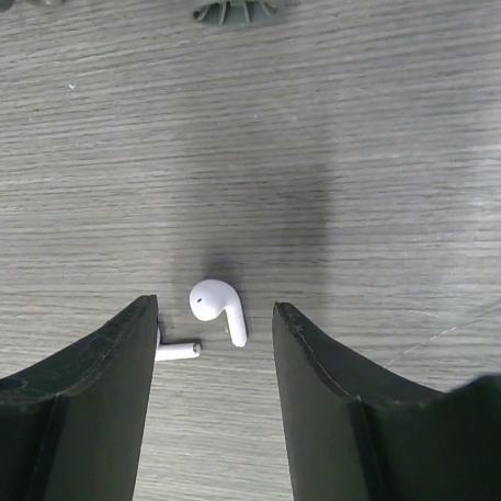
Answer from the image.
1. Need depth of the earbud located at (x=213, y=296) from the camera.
About 161 millimetres from the camera.
